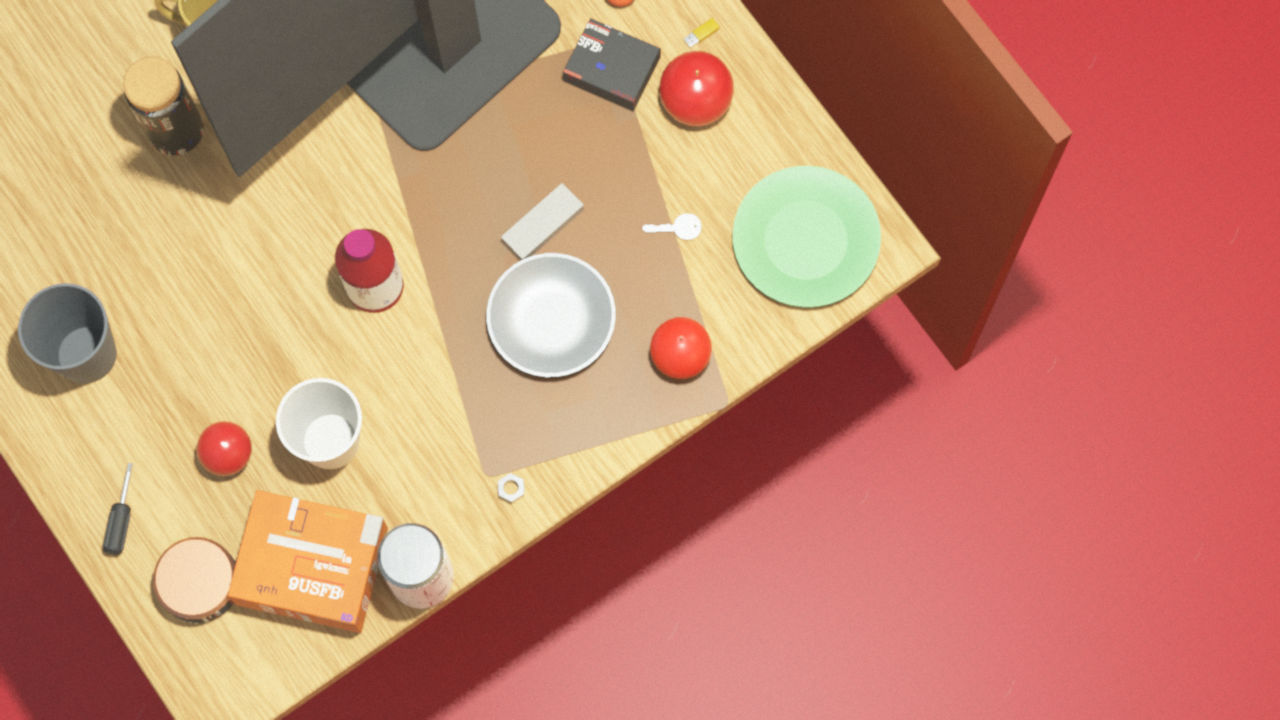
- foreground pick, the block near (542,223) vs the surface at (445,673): block near (542,223)
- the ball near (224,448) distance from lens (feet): 8.2
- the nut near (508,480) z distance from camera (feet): 8.3
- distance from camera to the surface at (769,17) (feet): 10.0
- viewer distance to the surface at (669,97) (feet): 8.5
